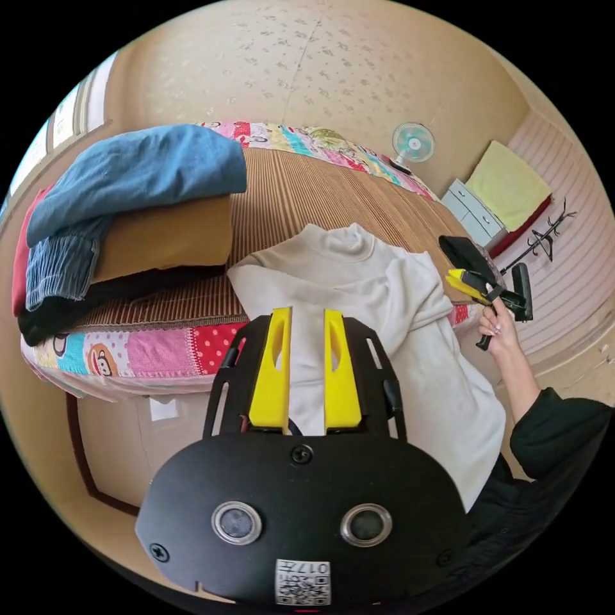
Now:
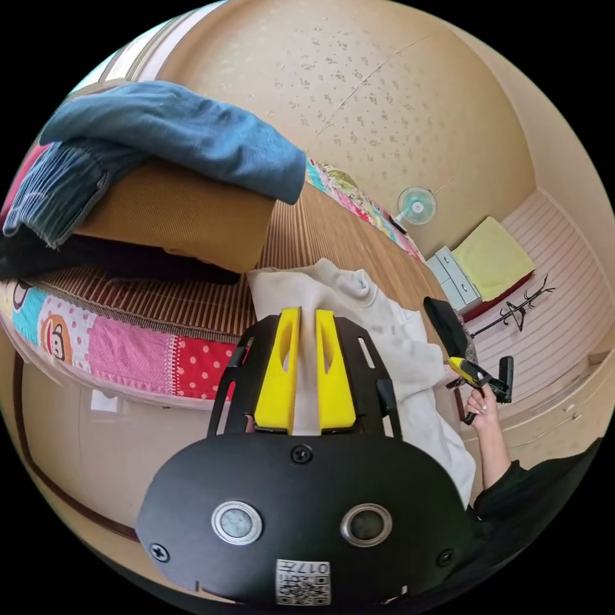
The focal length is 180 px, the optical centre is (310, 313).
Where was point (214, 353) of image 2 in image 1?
[222, 334]
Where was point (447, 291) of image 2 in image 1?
[468, 226]
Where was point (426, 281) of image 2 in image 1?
[442, 219]
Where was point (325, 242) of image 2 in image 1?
[314, 205]
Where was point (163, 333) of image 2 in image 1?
[181, 329]
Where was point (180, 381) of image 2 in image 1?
[202, 362]
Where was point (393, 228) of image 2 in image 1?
[395, 171]
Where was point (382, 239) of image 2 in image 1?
[382, 186]
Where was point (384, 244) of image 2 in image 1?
[386, 190]
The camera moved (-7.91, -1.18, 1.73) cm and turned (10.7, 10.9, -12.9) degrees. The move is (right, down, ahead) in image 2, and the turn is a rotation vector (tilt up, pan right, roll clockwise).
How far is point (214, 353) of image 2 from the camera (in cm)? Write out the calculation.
Match in image 1: (222, 334)
Lens distortion: too large to triangulate
Depth by eye ≈ 23.6 cm
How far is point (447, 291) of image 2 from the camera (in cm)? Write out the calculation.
Match in image 1: (468, 226)
Lens distortion: too large to triangulate
Depth by eye ≈ 222.1 cm
